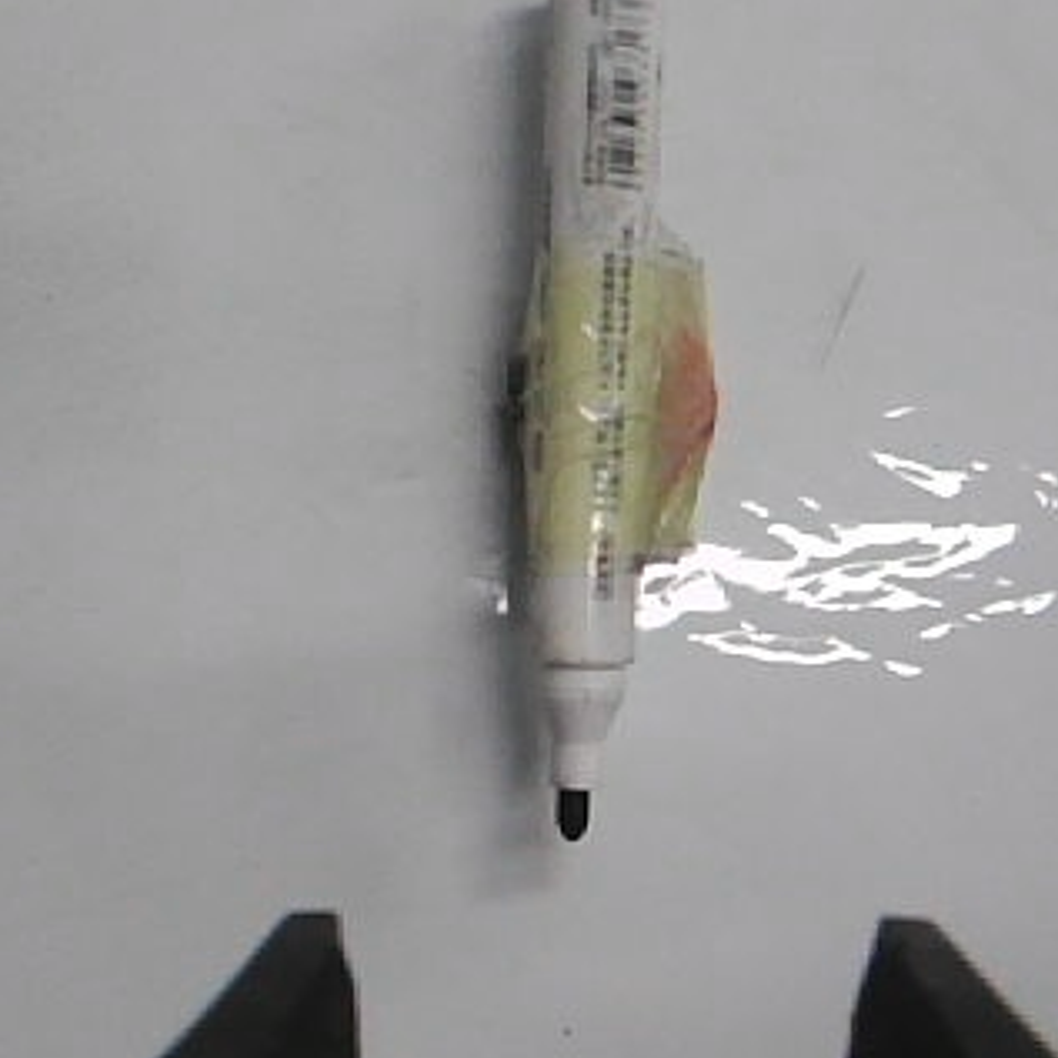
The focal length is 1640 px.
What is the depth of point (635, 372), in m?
0.22
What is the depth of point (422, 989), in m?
0.25
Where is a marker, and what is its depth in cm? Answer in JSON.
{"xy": [595, 372], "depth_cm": 22.2}
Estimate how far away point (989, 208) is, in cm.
25.5
